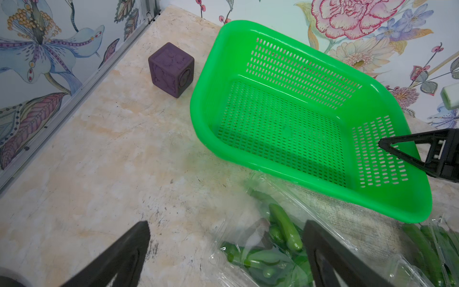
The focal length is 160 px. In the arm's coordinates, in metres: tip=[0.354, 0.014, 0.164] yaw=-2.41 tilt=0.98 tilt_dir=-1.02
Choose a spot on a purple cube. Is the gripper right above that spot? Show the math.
Purple cube: at (171, 69)
Spot straight below the gripper: (198, 230)
Offset right in the picture ≈ -0.069 m
Offset up in the picture ≈ 0.221 m
Picture right, in the arm's axes = (cos(yaw), sin(yaw)) = (cos(-2.41), sin(-2.41)) = (-0.744, -0.668)
Picture up, in the arm's axes = (-sin(yaw), cos(yaw)) = (0.668, -0.744)
Move = offset right × picture right + offset up × picture up = -0.069 × (-0.744, -0.668) + 0.221 × (0.668, -0.744) = (0.199, -0.118) m
Target = tip + move = (0.354, 0.014) + (0.199, -0.118) = (0.553, -0.104) m
Length of the move = √(0.199² + (-0.118)²) = 0.231 m
Lined up (within 0.02 m)? 0.231 ≥ 0.02, so no
